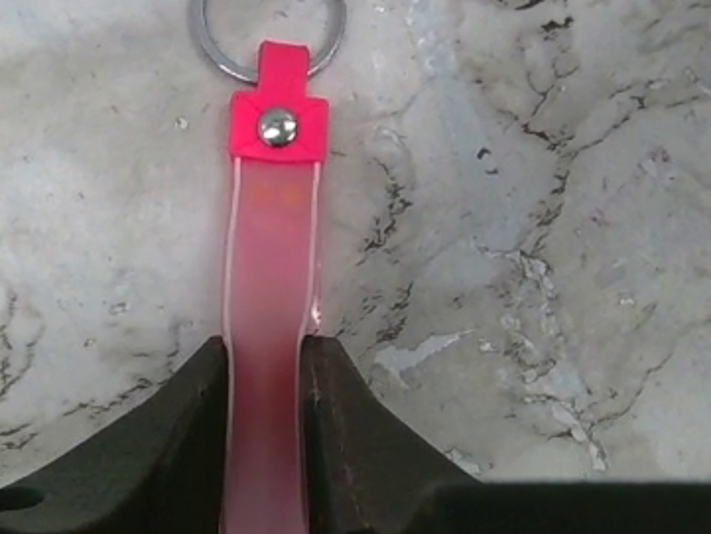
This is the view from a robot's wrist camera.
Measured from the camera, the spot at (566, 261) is 16.4 cm away.
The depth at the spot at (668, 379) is 16.9 cm.
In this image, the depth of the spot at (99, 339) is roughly 14.8 cm.
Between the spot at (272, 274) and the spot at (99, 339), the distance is 3.6 cm.
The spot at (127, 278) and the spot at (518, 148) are 8.4 cm apart.
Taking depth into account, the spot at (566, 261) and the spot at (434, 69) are 4.8 cm apart.
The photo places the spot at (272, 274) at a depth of 15.1 cm.
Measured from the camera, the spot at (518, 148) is 16.2 cm away.
